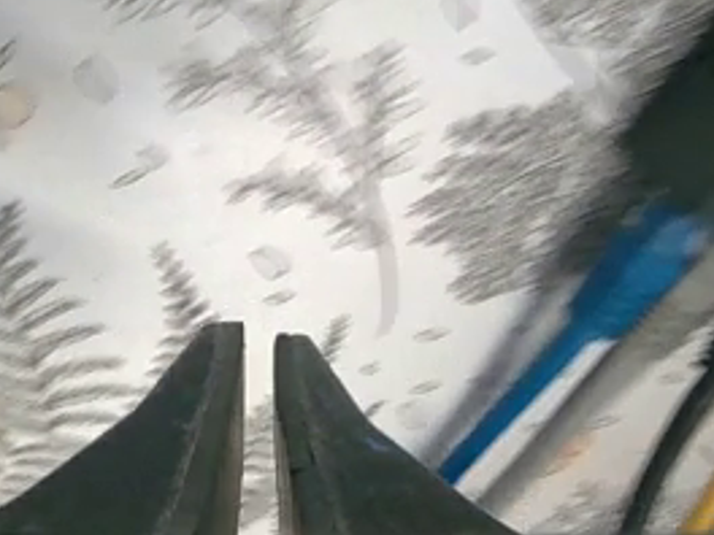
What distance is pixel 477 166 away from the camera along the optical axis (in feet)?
0.66

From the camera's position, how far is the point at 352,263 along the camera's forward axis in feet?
0.68

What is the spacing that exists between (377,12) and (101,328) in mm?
77

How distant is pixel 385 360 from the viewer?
8.91 inches

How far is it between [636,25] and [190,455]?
13.3 cm

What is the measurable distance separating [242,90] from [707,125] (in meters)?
0.08

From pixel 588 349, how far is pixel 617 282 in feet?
0.12

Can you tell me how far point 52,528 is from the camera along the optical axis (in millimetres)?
77

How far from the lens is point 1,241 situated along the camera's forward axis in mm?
178

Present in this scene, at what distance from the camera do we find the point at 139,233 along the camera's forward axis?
18.7 centimetres

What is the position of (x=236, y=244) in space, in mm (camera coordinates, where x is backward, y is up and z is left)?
(-195, 4, 22)

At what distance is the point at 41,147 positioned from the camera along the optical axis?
6.70 inches

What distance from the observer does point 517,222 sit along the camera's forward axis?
0.21 metres

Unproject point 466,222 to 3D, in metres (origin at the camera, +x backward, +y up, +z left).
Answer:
(-0.210, 0.009, -0.021)

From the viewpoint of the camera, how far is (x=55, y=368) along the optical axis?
0.20 m

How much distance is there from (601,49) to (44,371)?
120 millimetres

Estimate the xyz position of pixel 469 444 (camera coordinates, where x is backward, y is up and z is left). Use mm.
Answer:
(-249, -41, -25)
